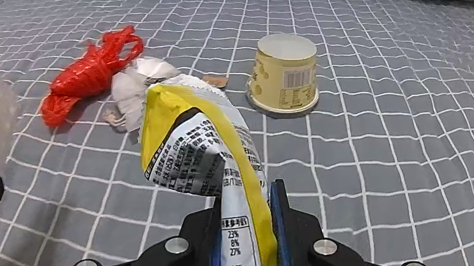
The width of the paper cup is 7.0 centimetres.
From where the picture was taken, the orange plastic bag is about 31.5 centimetres away.
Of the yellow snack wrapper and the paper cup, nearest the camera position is the yellow snack wrapper.
